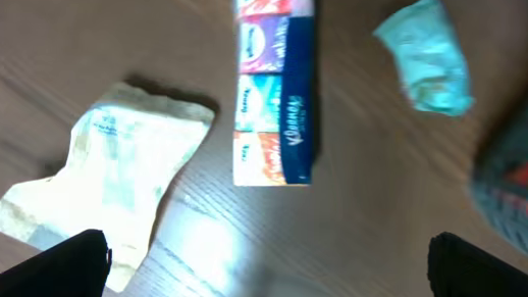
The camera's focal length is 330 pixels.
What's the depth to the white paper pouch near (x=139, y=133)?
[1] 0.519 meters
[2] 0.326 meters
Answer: 2
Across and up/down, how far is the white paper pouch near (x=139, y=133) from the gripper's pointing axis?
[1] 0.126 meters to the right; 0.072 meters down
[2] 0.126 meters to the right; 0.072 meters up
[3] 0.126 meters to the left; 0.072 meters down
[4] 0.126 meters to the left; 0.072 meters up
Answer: 3
